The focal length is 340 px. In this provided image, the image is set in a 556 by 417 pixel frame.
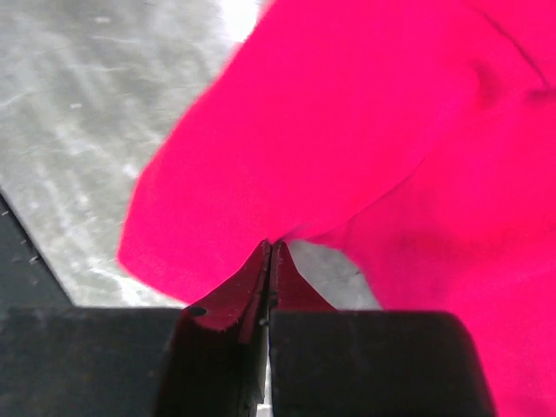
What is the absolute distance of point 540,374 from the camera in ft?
0.506

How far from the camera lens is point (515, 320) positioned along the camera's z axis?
0.484 feet

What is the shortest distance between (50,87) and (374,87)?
0.157 meters

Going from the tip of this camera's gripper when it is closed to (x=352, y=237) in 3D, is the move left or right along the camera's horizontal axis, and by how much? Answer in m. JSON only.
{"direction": "right", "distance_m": 0.036}

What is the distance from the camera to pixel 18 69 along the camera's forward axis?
170 millimetres

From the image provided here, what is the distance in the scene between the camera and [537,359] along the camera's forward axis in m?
0.152

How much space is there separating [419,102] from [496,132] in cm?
3.0

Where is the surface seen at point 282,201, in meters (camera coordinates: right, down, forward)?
(-0.001, -0.002, 0.153)

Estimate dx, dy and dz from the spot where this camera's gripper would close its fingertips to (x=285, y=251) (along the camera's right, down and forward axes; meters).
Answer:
(0.006, -0.002, -0.021)

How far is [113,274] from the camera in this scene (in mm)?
205

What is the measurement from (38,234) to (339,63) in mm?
203

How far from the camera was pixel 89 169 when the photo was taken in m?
0.181

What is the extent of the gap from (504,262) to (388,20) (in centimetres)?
10.4

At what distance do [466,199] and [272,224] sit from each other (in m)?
0.082

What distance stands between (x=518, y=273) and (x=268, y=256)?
0.102 m

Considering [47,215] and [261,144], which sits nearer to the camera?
[261,144]

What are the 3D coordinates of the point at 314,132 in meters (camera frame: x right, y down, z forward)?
(0.012, -0.030, 0.140)

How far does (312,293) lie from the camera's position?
0.088 metres

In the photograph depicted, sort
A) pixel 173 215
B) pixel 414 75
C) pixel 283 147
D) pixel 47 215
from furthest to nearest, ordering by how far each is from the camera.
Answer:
pixel 47 215 > pixel 173 215 > pixel 283 147 > pixel 414 75

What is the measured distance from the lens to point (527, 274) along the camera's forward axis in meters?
0.136

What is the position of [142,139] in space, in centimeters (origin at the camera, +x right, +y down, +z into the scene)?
(-6.9, -3.3, 16.7)

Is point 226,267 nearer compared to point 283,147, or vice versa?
point 283,147

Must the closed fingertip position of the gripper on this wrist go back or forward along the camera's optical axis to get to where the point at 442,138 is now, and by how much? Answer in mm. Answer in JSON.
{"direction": "back", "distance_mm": 20}

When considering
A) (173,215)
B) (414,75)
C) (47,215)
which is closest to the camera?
(414,75)

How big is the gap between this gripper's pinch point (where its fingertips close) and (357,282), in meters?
0.048

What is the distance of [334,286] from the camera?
17.0cm

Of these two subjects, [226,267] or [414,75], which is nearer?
[414,75]
